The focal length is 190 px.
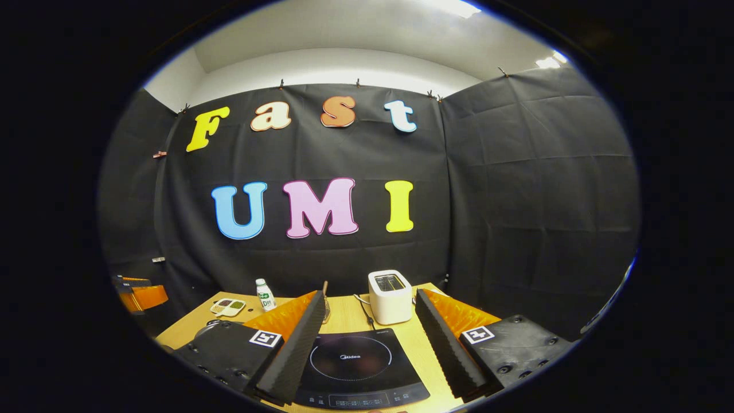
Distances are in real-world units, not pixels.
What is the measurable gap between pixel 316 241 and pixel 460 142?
46.70 inches

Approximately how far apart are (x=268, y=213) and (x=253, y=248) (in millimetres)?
223

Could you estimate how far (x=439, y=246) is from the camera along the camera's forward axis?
3.657ft

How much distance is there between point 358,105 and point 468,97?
2.908ft

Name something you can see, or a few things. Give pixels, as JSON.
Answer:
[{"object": "induction cooktop", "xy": [355, 367]}]

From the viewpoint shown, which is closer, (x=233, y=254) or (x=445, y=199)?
(x=233, y=254)

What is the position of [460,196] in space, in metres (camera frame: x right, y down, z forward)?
(0.604, -0.112, 1.094)

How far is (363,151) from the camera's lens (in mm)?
1003

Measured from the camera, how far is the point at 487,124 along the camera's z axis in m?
0.906

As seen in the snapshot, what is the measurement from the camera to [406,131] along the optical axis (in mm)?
1109

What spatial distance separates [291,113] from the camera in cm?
87.9

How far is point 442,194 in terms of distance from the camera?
114.0 centimetres

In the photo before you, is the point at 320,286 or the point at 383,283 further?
the point at 320,286

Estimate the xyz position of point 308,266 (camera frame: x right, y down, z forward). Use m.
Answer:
(-0.306, 0.324, 0.892)

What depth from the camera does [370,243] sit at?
0.982 meters

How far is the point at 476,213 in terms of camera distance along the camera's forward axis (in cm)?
98.1

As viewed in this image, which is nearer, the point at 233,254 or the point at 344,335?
the point at 344,335

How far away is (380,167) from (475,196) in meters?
0.616
